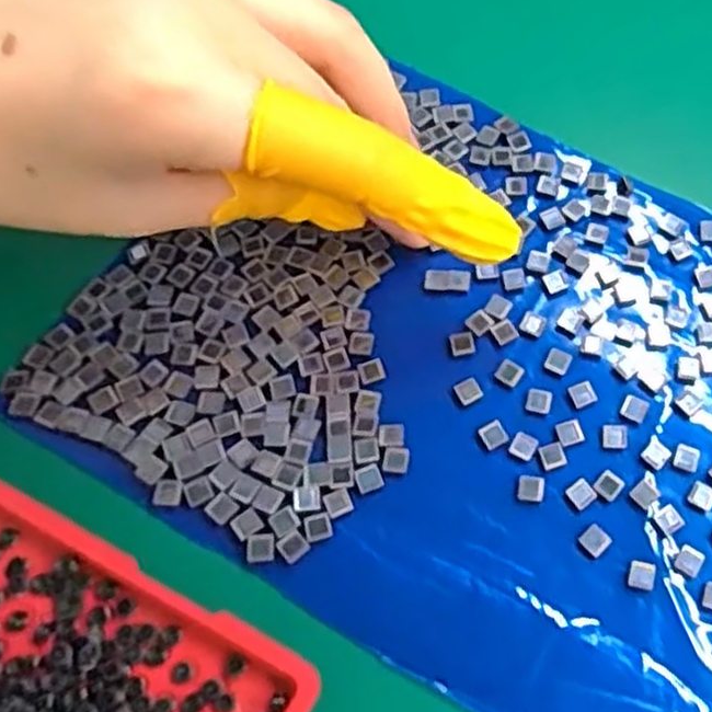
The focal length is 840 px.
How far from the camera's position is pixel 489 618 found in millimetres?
202

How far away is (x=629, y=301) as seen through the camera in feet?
0.74

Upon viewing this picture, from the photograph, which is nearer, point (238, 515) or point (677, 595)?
point (677, 595)

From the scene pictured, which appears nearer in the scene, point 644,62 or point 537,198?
point 537,198

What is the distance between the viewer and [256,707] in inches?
7.95

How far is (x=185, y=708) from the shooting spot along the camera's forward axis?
0.671ft

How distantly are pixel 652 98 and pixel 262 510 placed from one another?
13.83 inches

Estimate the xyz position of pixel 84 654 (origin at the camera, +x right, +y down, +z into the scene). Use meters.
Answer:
(-0.057, 0.066, 0.211)

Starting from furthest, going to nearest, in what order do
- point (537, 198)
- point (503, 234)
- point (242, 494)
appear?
point (537, 198) → point (242, 494) → point (503, 234)

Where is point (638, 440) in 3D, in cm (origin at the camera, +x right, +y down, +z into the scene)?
(7.3, 2.2, 21.1)

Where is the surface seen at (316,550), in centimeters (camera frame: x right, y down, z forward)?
(-0.8, 4.6, 21.3)

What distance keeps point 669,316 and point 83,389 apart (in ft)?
0.51

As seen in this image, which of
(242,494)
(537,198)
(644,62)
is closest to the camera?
(242,494)

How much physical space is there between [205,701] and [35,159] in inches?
4.78

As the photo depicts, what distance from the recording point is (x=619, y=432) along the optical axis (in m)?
0.21

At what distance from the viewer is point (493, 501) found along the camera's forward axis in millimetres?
213

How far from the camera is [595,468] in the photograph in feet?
0.69

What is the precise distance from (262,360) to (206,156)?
73 millimetres

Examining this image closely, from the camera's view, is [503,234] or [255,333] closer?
[503,234]

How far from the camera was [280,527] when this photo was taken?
8.48 inches

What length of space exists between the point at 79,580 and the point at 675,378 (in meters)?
0.15

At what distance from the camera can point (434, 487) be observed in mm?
216

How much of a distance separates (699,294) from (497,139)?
0.08 metres
